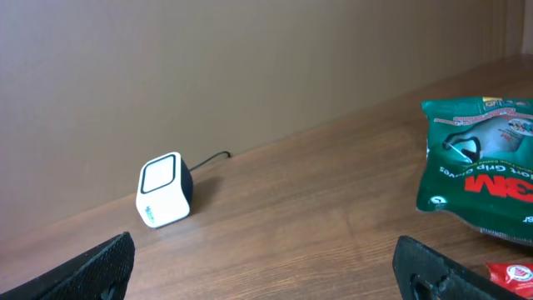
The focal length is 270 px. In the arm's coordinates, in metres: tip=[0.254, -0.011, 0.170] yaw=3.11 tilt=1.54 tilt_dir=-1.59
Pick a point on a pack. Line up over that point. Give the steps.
Pack: pixel (476, 183)
Going straight down, the gripper lands: below the image
Offset right in the image ≈ 0.176 m
Offset up in the image ≈ 0.165 m
Image right, in the arm's axes = (cos(yaw), sin(yaw)) = (cos(3.11), sin(3.11)) = (-1.000, 0.032)
Image up, in the arm's axes = (-sin(yaw), cos(yaw)) = (-0.032, -1.000)
Move = offset right × image right + offset up × image up = 0.176 × (-1.000, 0.032) + 0.165 × (-0.032, -1.000) = (-0.181, -0.159) m
Target = tip + move = (0.254, -0.011) + (-0.181, -0.159) = (0.073, -0.170) m
Distance to move = √((-0.181)² + (-0.159)²) = 0.241 m
Lined up to begin with (within 0.02 m)? 0.241 ≥ 0.02, so no
